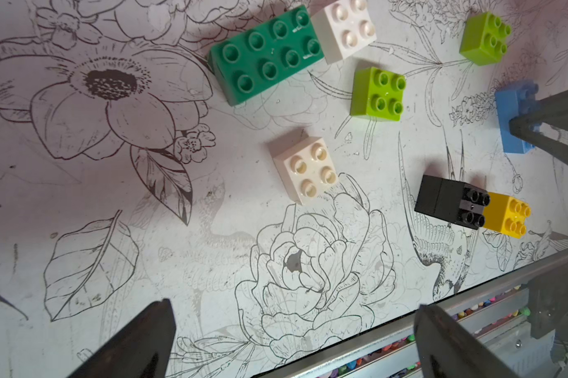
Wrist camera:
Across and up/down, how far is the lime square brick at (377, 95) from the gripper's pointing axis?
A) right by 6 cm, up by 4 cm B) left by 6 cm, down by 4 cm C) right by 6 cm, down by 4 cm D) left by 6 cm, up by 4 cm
A) right by 6 cm, up by 4 cm
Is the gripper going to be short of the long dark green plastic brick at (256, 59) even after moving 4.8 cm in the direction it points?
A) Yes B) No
A) Yes
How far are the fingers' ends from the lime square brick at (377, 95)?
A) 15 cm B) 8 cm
A) 15 cm
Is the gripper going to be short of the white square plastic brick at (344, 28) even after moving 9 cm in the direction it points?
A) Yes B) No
A) Yes
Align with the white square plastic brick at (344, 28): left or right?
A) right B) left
A) right
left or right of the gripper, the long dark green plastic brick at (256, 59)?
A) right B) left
B) left
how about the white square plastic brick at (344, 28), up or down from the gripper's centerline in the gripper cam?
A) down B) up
B) up
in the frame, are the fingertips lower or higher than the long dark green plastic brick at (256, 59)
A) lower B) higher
A) lower
